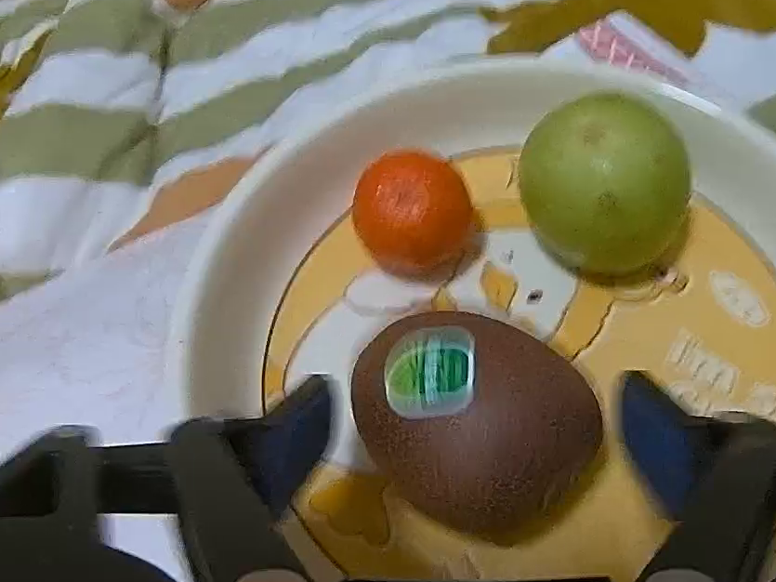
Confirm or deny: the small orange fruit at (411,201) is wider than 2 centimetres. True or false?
true

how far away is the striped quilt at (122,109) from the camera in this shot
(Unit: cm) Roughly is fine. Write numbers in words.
fifty-two centimetres

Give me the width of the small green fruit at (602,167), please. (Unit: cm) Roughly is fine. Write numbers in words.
five centimetres

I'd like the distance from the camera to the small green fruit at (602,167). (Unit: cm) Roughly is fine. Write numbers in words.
nineteen centimetres

